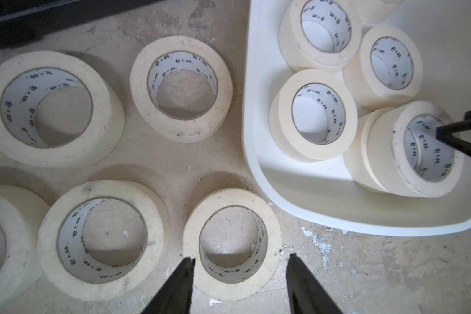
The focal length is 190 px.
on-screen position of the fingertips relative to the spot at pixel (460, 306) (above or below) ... Above.
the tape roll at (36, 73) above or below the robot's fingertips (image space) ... Above.
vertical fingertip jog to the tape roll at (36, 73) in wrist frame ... Up by 0.079 m.
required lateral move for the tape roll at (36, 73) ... Left.
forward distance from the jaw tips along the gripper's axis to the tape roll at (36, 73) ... 0.151 m.
